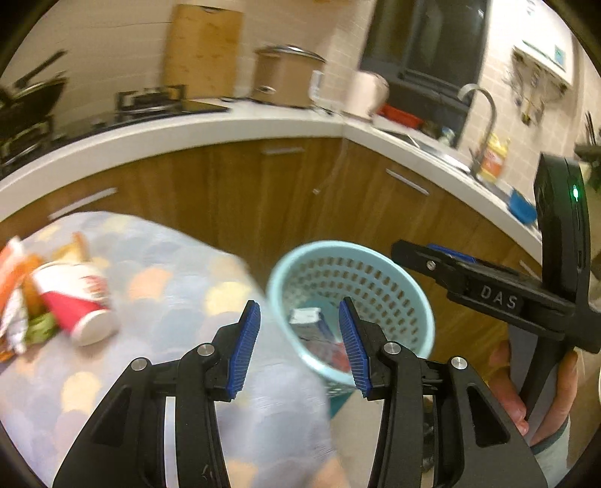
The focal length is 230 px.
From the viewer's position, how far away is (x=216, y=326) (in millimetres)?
201

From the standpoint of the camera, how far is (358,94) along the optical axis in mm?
828

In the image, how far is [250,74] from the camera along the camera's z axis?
2.740ft

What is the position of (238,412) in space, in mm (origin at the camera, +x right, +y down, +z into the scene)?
(-50, 133, 146)

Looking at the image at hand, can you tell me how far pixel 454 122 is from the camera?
2.758ft

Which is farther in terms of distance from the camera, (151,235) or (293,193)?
(293,193)

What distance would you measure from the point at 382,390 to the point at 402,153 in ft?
2.20

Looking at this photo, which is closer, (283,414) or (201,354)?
(201,354)

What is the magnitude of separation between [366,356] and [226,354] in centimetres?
5.2

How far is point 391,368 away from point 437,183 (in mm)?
637

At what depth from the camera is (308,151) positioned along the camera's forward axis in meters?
0.65

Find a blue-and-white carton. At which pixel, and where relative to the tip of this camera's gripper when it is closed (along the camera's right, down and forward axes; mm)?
(312, 327), offset (23, 121, 303)

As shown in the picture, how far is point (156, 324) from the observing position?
0.18 metres

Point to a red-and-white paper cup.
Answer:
[73,304]

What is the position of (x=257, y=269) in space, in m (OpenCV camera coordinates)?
(-0.156, 0.080, 0.834)

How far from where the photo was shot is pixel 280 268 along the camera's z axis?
0.35 m

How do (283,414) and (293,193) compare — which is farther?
(293,193)

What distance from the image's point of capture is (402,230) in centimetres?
69.6

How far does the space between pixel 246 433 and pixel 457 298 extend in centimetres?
17.7
